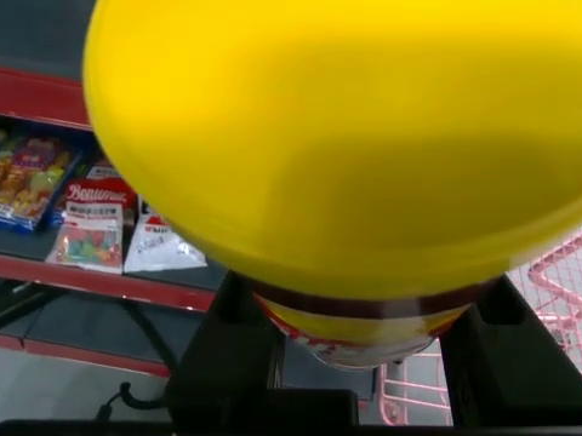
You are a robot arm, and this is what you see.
(1) Estimate the camera's range to the spot at pixel column 76, row 116. I need it in cm.
Solution: approx. 35.0 cm
(2) I want to know how far the spot at pixel column 89, row 326 is from the camera. I need it in cm.
Solution: approx. 104.4 cm
(3) the depth at the spot at pixel column 27, row 345? I need it in cm.
Solution: approx. 105.1 cm
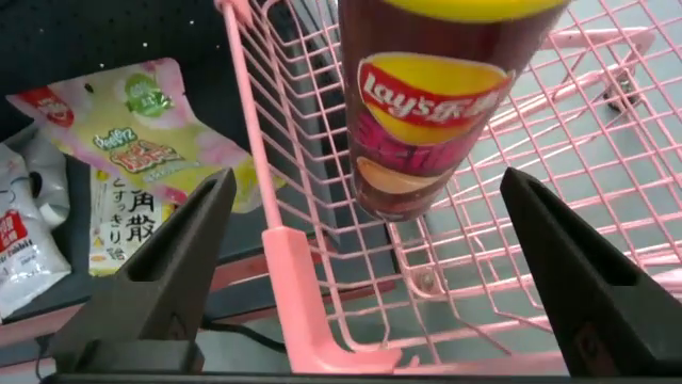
(4) Estimate the camera's range to the can seen at column 427, row 117. I need it in cm.
Solution: approx. 11.4 cm
(5) I want to know how far the spot at pixel column 436, row 172 is from the camera. I need it in cm.
Solution: approx. 16.1 cm
(6) the depth at the spot at pixel column 572, row 252? I need it in cm.
Solution: approx. 8.1 cm
